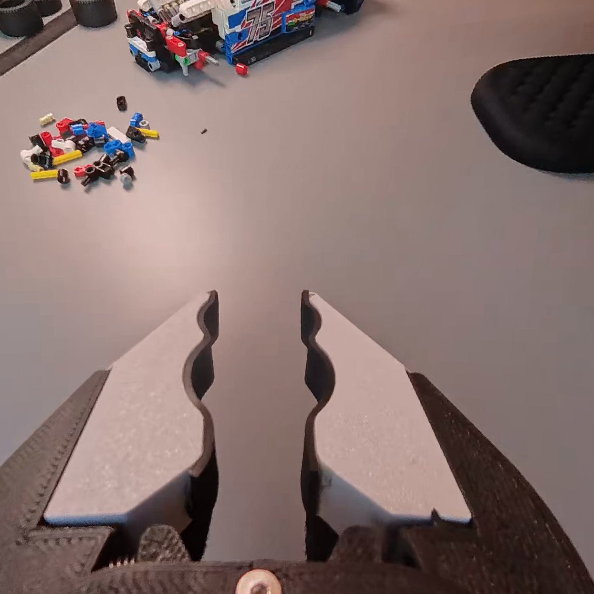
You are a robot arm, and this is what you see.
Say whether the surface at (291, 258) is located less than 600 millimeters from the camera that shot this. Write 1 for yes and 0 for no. 1
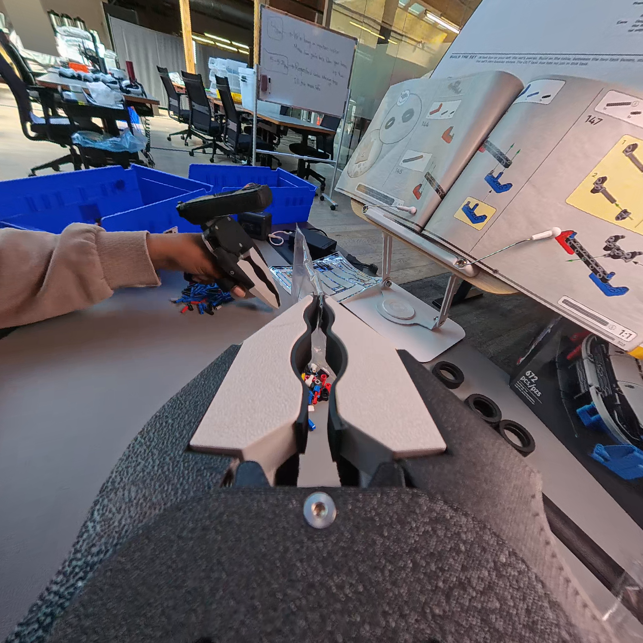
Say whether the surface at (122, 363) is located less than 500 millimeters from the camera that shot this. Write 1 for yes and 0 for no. 1
